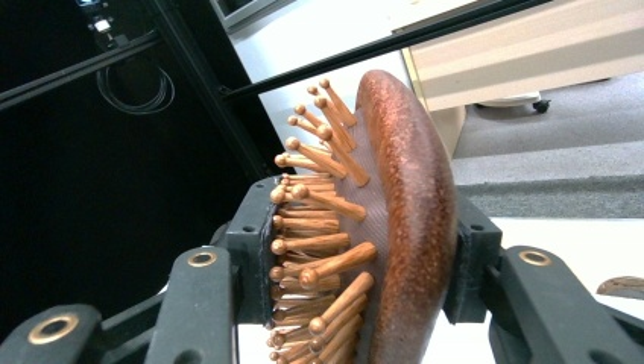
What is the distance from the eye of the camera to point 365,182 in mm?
91

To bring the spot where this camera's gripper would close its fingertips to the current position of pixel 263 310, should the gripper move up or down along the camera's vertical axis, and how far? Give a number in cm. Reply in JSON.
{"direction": "down", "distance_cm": 2.8}

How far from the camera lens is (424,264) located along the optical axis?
0.227ft

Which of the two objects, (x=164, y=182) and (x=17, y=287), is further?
(x=164, y=182)

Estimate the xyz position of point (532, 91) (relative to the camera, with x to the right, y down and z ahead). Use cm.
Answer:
(73.0, -31.1, 113.1)

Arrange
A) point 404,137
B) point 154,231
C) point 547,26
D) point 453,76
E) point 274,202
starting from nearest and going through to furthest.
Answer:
point 404,137, point 274,202, point 547,26, point 453,76, point 154,231

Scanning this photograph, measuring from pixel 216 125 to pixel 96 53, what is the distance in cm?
48.6

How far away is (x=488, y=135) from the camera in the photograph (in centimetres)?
159.2

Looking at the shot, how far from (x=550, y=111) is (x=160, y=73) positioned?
1.74 meters

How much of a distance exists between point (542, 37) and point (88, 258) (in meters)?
1.68

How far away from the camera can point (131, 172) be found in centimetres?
125.8

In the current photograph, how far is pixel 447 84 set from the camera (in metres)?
1.24

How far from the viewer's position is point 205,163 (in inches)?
57.73

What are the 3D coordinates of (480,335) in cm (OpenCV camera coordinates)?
(12.7, 12.3, 26.1)

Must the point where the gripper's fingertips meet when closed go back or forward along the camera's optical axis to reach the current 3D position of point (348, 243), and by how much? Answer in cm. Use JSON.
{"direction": "back", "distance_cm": 1.9}

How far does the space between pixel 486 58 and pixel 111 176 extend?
55.13 inches

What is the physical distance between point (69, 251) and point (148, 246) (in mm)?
255

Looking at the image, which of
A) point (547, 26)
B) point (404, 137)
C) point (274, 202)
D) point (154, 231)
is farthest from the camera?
point (154, 231)

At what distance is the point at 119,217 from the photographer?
1.23 m

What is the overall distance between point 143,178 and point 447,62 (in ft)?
4.04

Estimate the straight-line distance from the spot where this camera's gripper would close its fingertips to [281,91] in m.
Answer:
1.55

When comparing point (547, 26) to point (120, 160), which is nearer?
point (547, 26)

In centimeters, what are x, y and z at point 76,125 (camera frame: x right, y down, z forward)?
(-83.9, -19.5, 112.5)

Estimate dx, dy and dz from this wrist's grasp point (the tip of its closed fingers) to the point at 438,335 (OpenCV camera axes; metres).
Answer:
(0.089, 0.123, 0.162)

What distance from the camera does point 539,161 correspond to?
1.31 meters

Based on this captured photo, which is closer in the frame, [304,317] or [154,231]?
[304,317]

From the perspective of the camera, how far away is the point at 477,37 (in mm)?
1093
